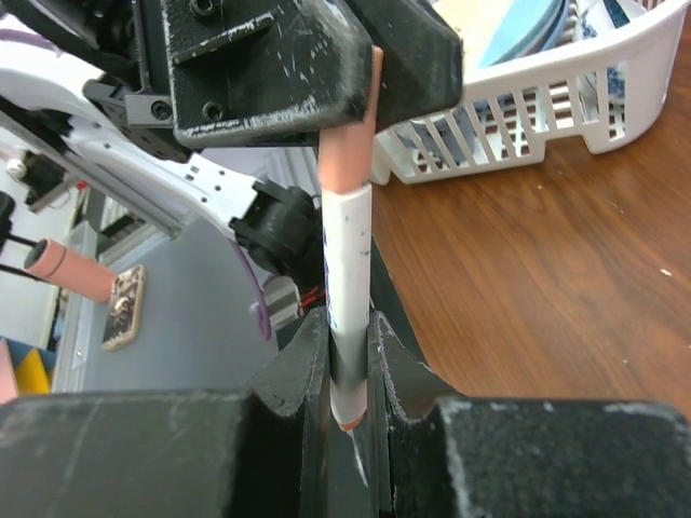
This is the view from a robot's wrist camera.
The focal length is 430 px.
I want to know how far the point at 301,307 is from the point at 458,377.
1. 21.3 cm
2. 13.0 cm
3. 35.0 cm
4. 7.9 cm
1

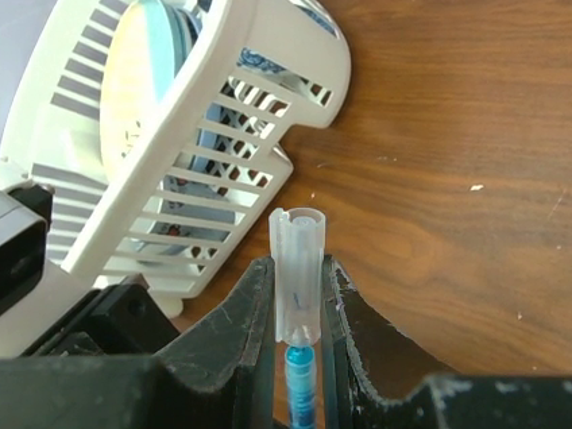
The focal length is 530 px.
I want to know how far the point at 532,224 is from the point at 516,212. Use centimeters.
1.3 cm.

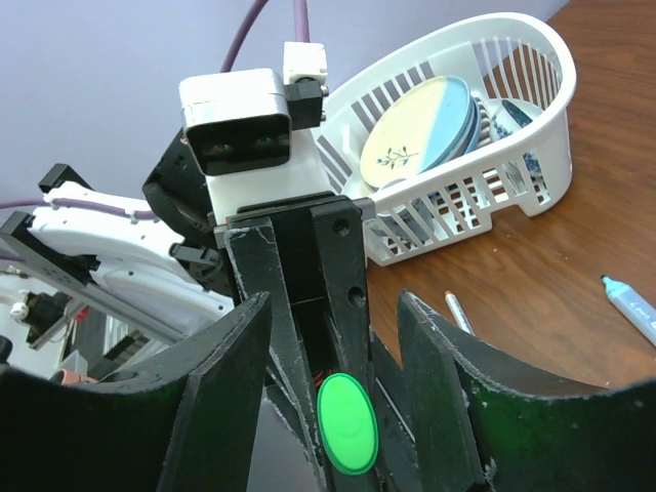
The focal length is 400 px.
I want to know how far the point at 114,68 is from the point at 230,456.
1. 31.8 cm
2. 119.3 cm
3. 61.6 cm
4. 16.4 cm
3

